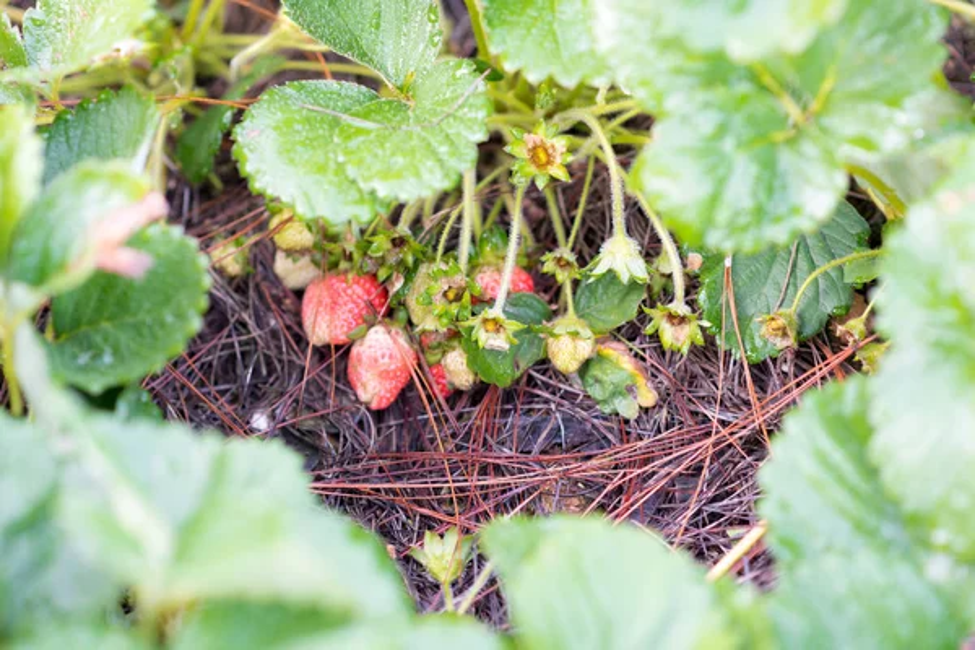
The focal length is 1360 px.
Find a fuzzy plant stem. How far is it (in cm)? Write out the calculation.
Pixel: (511, 251)
Endpoints: (499, 312), (524, 186)
Apparent size = √((524 − 499)² + (312 − 186)²) = 128 px
Real size ≈ 4.3 cm
Distance = focal length × real size ÷ apparent size = 1360 × 4.3 ÷ 128 = 45.7 cm
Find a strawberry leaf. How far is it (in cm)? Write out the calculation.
Pixel: (200, 511)
Endpoints: (18, 374), (405, 611)
Apparent size = √((405 − 18)² + (611 − 374)²) = 454 px
Real size ≈ 10.3 cm
Distance = focal length × real size ÷ apparent size = 1360 × 10.3 ÷ 454 = 30.9 cm
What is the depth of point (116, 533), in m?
0.304
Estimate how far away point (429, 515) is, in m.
0.457
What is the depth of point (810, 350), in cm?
46.6
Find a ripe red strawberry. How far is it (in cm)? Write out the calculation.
Pixel: (381, 366)
Endpoints: (371, 408), (390, 327)
Apparent size = √((390 − 371)² + (408 − 327)²) = 83 px
Real size ≈ 2.9 cm
Distance = focal length × real size ÷ apparent size = 1360 × 2.9 ÷ 83 = 47.5 cm
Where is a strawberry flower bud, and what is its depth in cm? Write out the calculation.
Pixel: (538, 156)
Endpoints: (517, 129), (563, 181)
Apparent size = √((563 − 517)² + (181 − 129)²) = 69 px
Real size ≈ 2.2 cm
Distance = focal length × real size ÷ apparent size = 1360 × 2.2 ÷ 69 = 43.4 cm
